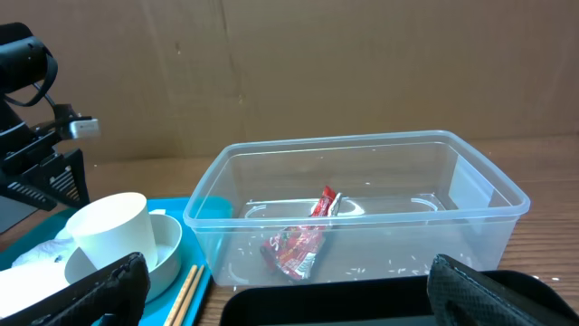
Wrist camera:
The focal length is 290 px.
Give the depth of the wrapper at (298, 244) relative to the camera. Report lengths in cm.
Around 28.5 centimeters
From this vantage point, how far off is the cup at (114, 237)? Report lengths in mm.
Around 288 millimeters
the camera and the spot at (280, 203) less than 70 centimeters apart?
Yes
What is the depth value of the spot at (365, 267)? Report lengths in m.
Around 0.300 meters
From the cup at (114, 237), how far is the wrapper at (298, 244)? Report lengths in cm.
Around 18.2 centimeters
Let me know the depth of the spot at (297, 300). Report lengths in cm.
Around 26.1 centimeters
